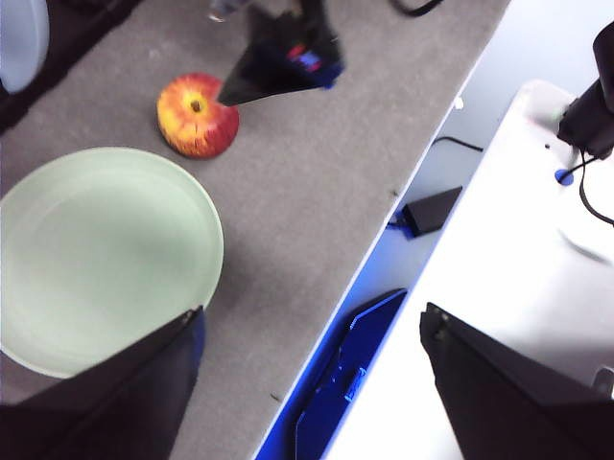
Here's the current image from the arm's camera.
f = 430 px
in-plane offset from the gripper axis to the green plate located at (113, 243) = Left by 17.9 cm, then down by 7.6 cm
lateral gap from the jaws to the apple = Left by 9.9 cm
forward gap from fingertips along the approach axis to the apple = 26.7 cm
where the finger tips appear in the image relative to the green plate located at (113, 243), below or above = Below
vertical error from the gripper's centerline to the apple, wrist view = Up by 2.4 cm
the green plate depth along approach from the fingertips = 24.7 cm
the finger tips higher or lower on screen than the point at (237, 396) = Higher
